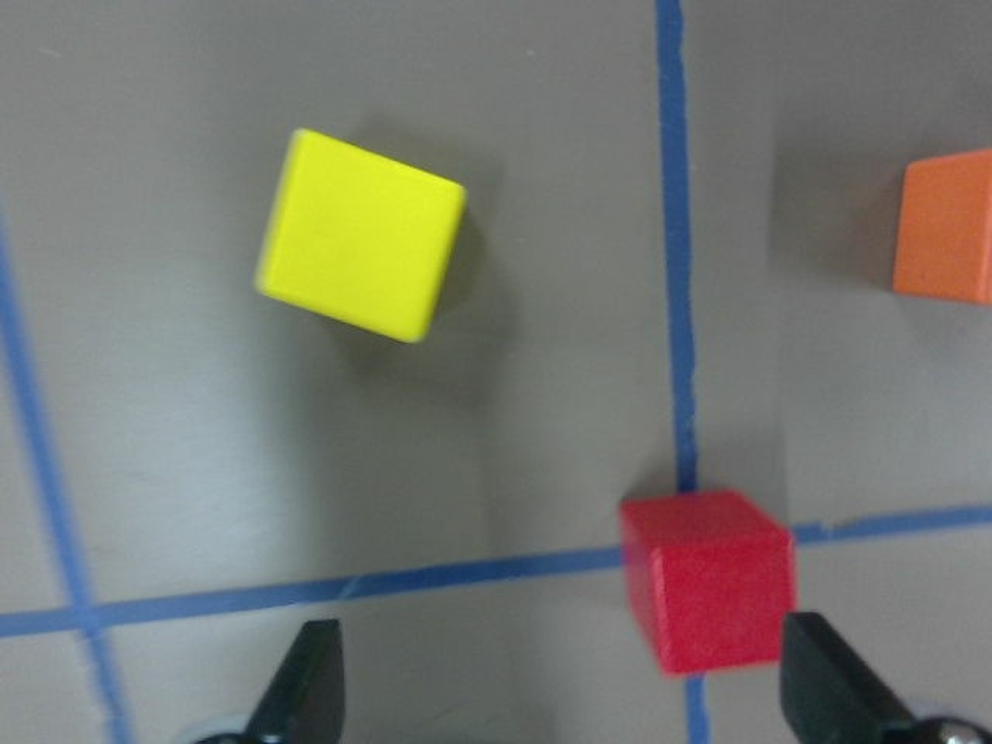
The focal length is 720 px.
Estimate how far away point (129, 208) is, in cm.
23.1
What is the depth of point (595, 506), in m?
0.262
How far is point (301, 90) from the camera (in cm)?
22.6
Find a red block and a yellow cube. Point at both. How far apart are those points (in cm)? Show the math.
Red block: at (707, 558), depth: about 21.6 cm
Yellow cube: at (363, 225), depth: about 19.0 cm
Difference in the image plane: about 13.7 cm
Depth difference = 21.6 - 19.0 = 2.6 cm
Distance = sqrt(difference in the image plane^2 + depth difference^2) = sqrt(13.7^2 + 2.6^2) = 13.9 cm
